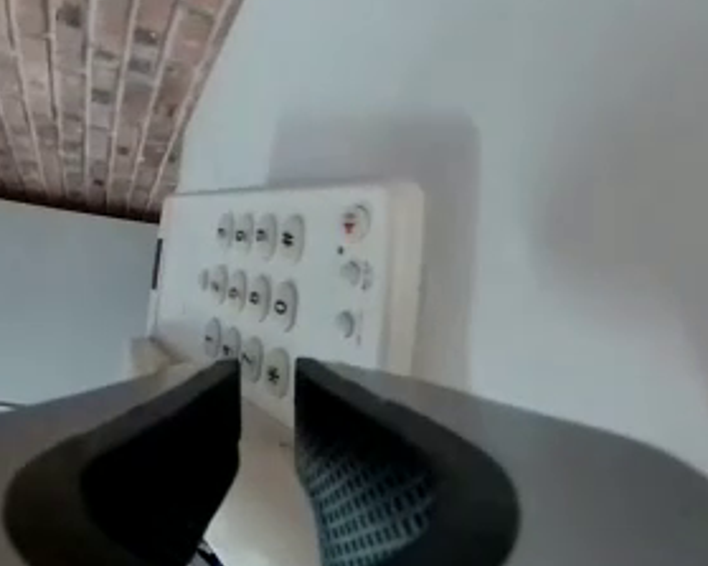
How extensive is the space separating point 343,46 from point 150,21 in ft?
1.233

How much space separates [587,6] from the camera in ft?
0.314

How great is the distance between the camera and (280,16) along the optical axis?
286 mm

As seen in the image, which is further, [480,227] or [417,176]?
[417,176]

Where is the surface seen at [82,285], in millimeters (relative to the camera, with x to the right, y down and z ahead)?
(-630, 37, 777)

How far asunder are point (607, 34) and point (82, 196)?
1.104 meters

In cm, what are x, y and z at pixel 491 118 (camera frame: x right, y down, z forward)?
(5.2, -5.7, 13.1)

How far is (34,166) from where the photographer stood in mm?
667

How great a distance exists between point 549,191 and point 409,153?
6.8 centimetres

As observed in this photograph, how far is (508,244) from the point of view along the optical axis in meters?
0.129

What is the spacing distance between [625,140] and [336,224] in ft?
0.320

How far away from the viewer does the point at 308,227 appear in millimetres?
153

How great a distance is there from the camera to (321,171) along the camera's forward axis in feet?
0.743

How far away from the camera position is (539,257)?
4.76 inches

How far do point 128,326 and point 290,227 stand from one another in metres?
0.846

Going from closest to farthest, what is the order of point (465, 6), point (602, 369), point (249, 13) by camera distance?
1. point (602, 369)
2. point (465, 6)
3. point (249, 13)

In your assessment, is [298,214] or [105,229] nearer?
[298,214]

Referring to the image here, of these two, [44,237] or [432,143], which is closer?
[432,143]

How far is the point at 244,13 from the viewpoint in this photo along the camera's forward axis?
0.370 meters

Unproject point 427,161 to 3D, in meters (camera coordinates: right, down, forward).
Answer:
(0.032, -0.050, 0.157)

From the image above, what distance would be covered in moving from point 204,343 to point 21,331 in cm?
80.5

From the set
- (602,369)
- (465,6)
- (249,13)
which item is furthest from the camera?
(249,13)

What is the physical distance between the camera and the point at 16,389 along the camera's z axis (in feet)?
2.144
